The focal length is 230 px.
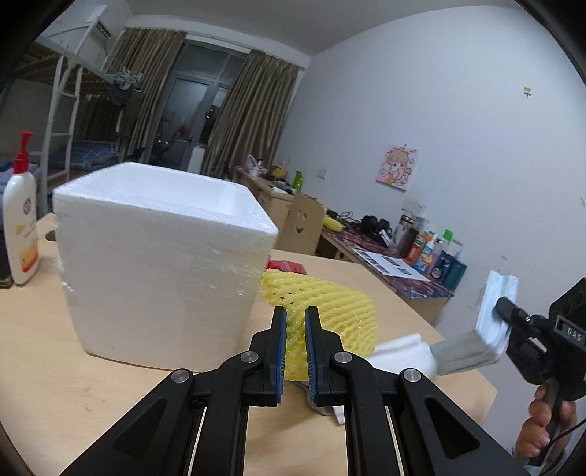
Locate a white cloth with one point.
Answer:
[403,353]

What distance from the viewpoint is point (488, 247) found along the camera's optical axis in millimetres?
797

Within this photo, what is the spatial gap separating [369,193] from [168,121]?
3227 mm

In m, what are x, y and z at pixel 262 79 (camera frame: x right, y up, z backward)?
(-0.518, 2.815, -2.780)

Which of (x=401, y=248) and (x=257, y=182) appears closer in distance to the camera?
(x=401, y=248)

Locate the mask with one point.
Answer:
(491, 319)

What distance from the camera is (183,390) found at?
0.058m

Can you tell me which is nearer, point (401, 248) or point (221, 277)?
point (221, 277)

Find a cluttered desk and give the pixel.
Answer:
[385,256]

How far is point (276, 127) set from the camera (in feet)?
10.647

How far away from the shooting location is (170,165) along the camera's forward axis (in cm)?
303.3

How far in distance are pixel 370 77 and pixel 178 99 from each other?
9.330 ft

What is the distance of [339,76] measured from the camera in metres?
2.072

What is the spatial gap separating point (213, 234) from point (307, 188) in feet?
7.664

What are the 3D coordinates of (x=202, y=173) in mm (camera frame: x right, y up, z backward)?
(-1426, 1266, -3131)

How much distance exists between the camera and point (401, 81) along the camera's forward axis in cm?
128.0

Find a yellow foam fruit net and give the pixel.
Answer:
(330,311)

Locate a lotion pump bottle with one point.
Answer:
[21,220]

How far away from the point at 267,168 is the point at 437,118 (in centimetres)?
280.7

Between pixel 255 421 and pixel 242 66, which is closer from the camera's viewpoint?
pixel 255 421

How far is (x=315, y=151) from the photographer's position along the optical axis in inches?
91.77

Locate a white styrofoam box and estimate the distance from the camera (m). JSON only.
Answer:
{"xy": [158, 264], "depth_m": 0.129}

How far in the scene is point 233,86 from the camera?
106.39 inches
